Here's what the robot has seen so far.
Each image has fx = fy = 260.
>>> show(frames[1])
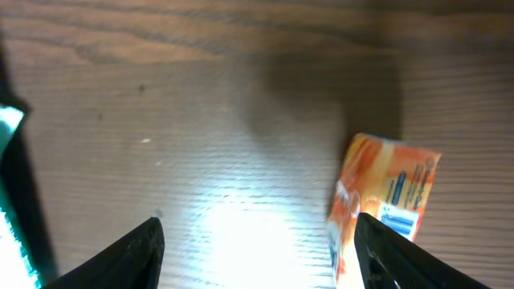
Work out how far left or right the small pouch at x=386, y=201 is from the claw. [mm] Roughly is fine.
57 millimetres to the right.
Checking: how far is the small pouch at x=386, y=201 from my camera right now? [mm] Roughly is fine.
Approximately 112 millimetres.
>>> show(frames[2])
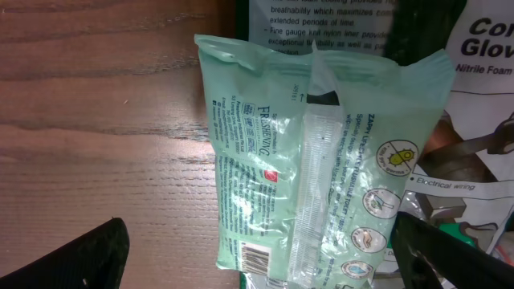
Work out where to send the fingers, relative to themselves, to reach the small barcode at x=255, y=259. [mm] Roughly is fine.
1 millimetre to the right, 35 millimetres down, 22 millimetres forward.
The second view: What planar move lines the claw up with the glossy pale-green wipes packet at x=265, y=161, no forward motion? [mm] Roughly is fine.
4 millimetres to the right, 24 millimetres up.
